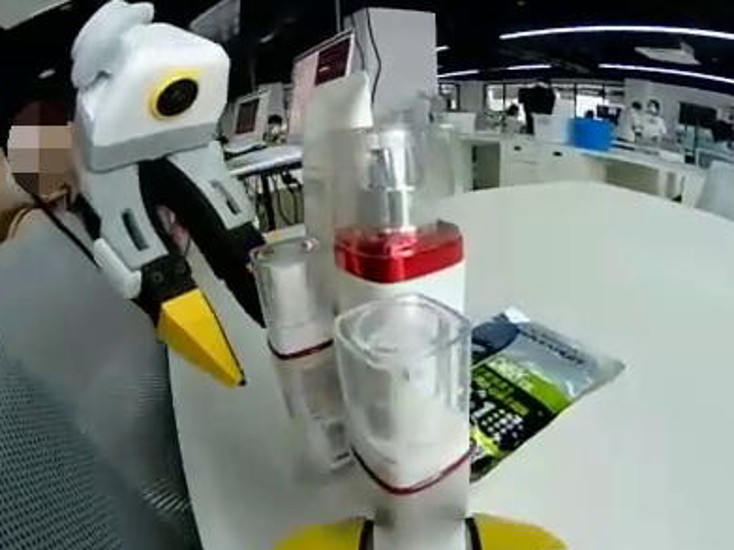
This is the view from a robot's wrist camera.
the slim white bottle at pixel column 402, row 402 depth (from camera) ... 3.4 inches
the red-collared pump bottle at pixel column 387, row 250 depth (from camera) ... 4.7 inches
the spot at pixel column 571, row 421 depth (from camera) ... 7.9 inches
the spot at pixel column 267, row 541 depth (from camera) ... 6.0 inches
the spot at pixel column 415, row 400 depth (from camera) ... 3.3 inches
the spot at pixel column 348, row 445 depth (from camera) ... 7.3 inches
